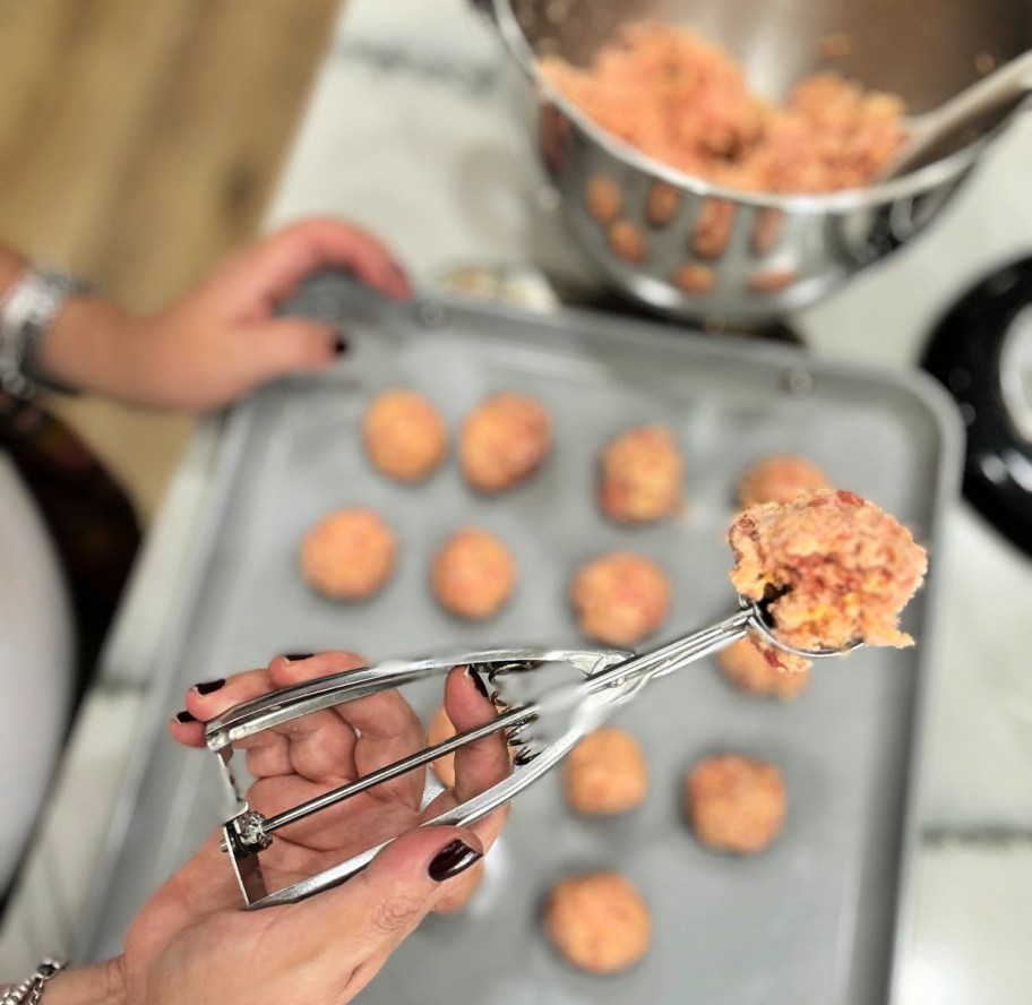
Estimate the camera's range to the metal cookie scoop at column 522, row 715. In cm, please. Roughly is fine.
In camera coordinates, the metal cookie scoop at column 522, row 715 has a depth of 42 centimetres.
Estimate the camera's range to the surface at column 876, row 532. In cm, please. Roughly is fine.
In camera coordinates, the surface at column 876, row 532 has a depth of 43 centimetres.
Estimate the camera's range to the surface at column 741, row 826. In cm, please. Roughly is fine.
In camera coordinates, the surface at column 741, row 826 has a depth of 64 centimetres.
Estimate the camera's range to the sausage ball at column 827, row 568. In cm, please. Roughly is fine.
In camera coordinates, the sausage ball at column 827, row 568 has a depth of 44 centimetres.
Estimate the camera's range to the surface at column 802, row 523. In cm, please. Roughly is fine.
In camera coordinates, the surface at column 802, row 523 has a depth of 43 centimetres.
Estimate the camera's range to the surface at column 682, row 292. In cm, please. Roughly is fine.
In camera coordinates, the surface at column 682, row 292 has a depth of 65 centimetres.
